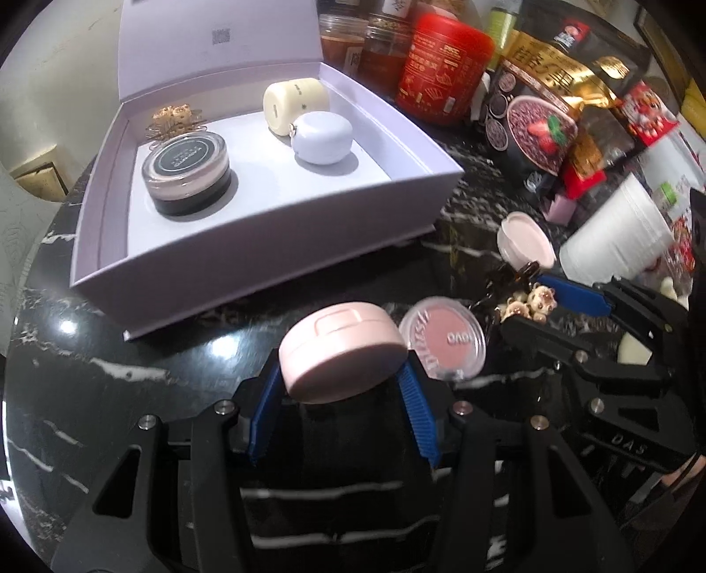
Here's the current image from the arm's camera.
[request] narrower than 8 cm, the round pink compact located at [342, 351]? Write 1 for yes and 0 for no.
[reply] 1
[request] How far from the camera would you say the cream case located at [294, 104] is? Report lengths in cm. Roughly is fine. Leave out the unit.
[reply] 19
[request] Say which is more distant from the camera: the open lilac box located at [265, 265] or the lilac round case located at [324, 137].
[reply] lilac round case
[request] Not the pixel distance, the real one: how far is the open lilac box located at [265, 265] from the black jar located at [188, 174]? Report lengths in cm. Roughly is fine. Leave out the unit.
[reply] 8
